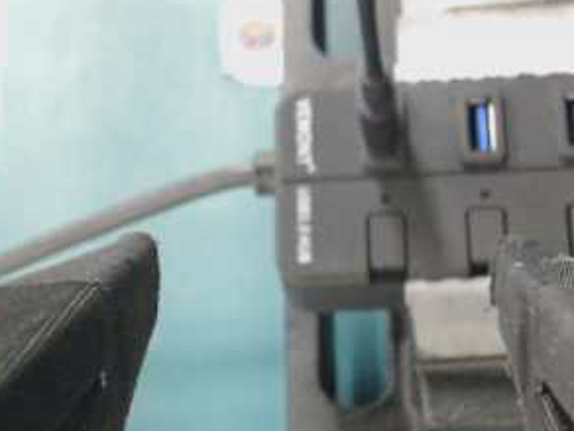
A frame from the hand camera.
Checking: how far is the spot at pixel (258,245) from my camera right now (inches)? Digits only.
12.9

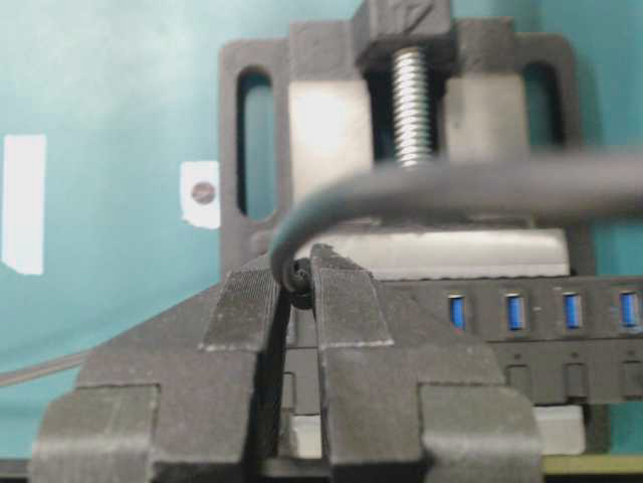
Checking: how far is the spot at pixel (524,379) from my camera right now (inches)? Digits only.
9.0

